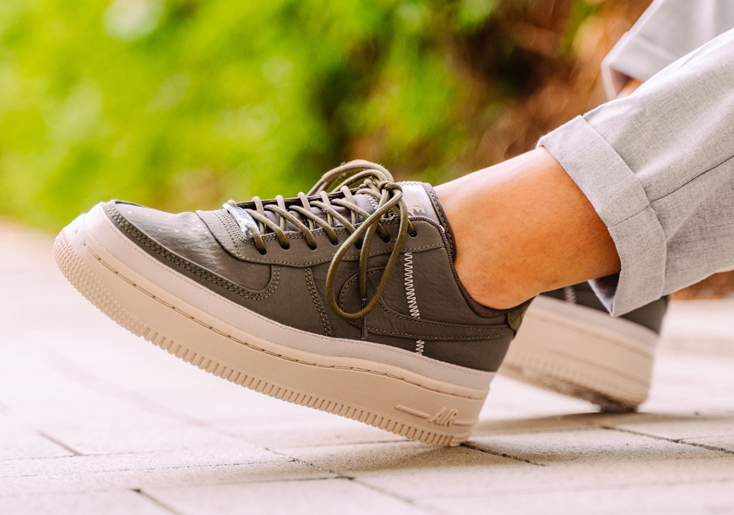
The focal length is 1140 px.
Question: Across, is the blurred second sneaker at <587, 348> bigger than 2 inches?
Answer: yes

Question: Could you tell me how long the rubber outsole at <262, 356> is in the real world?
Answer: 10.1 inches

Question: How long do you think the olive green sneaker at <308, 297> is?
Answer: 10.7 inches

